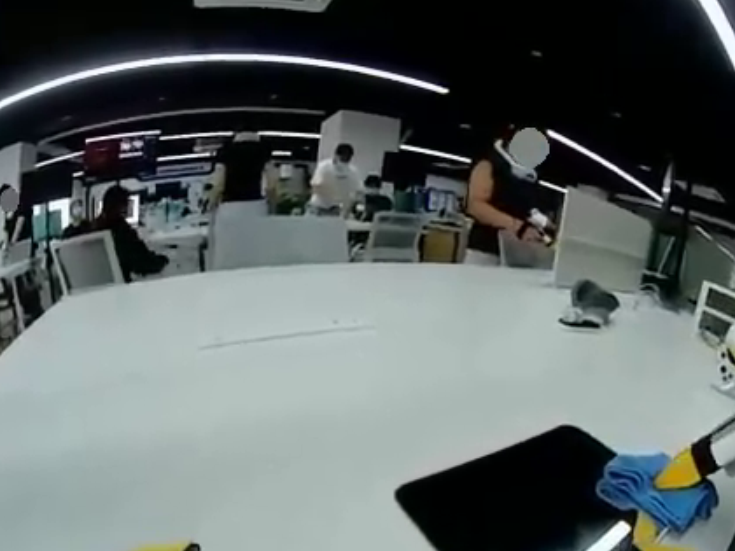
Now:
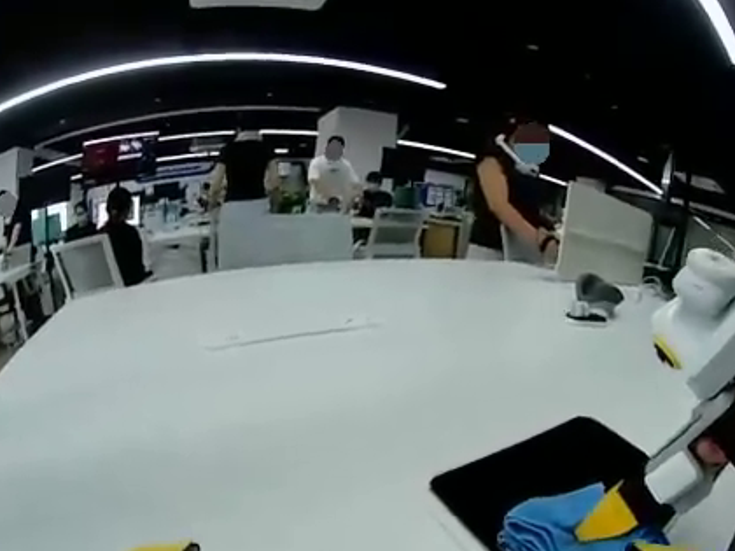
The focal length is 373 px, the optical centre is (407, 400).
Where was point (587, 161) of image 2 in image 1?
[588, 169]
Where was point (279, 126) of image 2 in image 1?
[280, 128]
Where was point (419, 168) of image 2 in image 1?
[420, 173]
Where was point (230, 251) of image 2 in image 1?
[226, 251]
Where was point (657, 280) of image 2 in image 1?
[654, 288]
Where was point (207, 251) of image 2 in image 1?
[205, 251]
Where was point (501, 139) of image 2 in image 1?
[499, 144]
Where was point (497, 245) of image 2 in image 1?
[495, 251]
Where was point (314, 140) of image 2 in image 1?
[316, 143]
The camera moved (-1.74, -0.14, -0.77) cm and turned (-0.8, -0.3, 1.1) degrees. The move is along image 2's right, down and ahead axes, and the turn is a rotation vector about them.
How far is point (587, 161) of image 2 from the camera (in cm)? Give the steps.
Same point in image 1: (588, 169)
Lens distortion: too large to triangulate
Depth ~ 421.2 cm
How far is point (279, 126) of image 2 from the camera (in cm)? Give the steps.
Same point in image 1: (280, 128)
Lens distortion: too large to triangulate
Depth ~ 401.4 cm
